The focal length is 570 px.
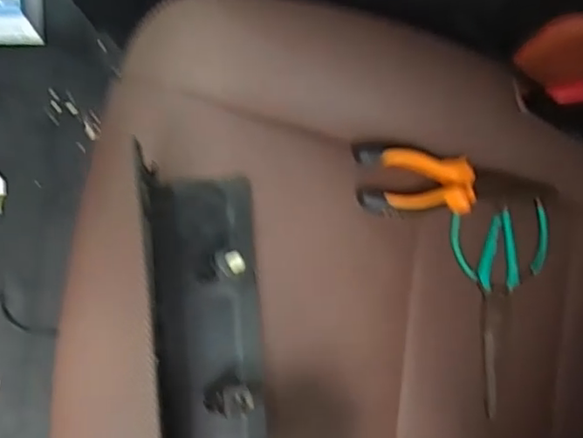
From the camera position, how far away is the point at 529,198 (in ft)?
1.747

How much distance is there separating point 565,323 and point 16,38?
2.136 ft

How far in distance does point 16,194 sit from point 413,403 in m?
0.560

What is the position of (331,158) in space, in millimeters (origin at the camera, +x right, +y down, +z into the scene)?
(32, -46, 466)

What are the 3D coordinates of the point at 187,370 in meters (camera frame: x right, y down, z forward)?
(-0.075, 0.109, 0.401)

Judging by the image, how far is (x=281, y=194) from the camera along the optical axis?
17.35 inches

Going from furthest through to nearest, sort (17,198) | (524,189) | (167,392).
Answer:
1. (17,198)
2. (524,189)
3. (167,392)

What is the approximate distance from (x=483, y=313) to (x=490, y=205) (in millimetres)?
97

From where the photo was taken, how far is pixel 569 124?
574 millimetres

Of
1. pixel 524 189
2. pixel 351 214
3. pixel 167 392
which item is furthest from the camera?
pixel 524 189

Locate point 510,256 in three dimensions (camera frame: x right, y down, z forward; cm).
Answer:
(19.7, 3.6, 51.6)

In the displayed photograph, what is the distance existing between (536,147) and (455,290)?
150 mm

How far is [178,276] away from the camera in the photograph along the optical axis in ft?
1.350

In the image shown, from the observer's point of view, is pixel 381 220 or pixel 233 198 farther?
pixel 381 220

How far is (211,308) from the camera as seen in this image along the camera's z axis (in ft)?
1.358

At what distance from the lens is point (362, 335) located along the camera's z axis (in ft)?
1.519

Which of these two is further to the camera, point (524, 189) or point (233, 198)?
point (524, 189)

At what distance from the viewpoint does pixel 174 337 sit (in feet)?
1.324

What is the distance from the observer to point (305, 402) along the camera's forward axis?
1.398ft

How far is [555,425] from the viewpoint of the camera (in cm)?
53.0

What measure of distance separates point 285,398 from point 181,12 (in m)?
0.297

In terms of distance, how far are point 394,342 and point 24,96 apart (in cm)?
57.0

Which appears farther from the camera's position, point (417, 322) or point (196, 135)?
point (417, 322)
